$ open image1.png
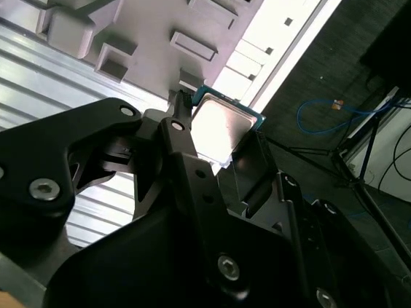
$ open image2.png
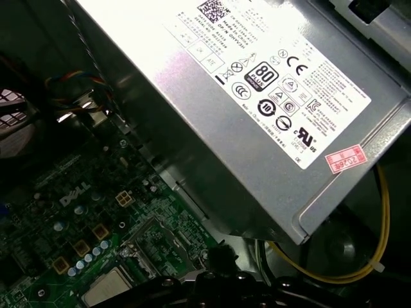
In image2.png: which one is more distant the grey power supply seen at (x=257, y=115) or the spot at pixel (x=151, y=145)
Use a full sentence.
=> In terms of distance to the camera, between the grey power supply seen at (x=257, y=115) and the spot at pixel (x=151, y=145) the larger belongs to the spot at pixel (x=151, y=145).
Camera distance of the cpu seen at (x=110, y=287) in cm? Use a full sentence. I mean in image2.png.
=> In camera coordinates, the cpu seen at (x=110, y=287) has a depth of 19.1cm.
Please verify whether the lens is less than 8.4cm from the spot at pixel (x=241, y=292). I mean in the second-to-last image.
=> Yes.
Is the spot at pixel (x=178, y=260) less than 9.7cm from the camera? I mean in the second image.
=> No.
